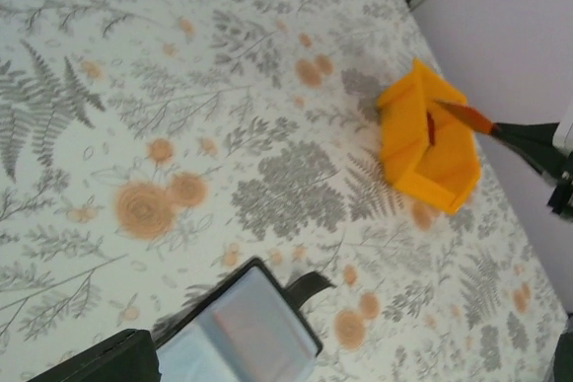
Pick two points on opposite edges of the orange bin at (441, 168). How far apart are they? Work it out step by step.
Real size ≈ 18.8 cm
Edge pixels: (412, 70), (437, 209)
Size in the image = √((437 - 412)² + (209 - 70)²) = 141 px
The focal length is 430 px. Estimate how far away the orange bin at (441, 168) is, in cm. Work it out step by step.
Distance = focal length · real size / size in the image = 430 · 18.8 / 141 = 57.3 cm
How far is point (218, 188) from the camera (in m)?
0.378
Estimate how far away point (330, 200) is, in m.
0.473
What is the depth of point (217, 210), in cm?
37.0
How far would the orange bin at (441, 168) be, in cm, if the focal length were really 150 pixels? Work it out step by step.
Distance = focal length · real size / size in the image = 150 · 18.8 / 141 = 20.0 cm
